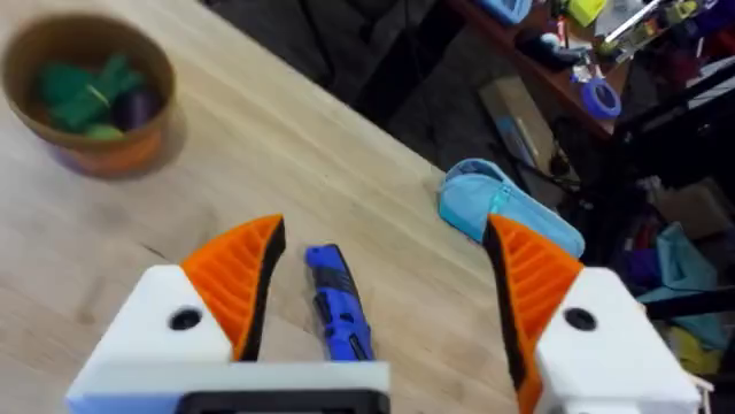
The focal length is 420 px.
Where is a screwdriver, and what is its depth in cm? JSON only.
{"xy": [337, 305], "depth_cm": 48.4}
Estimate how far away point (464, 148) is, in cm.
182.4
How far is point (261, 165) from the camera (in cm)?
55.0
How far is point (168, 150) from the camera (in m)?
0.51
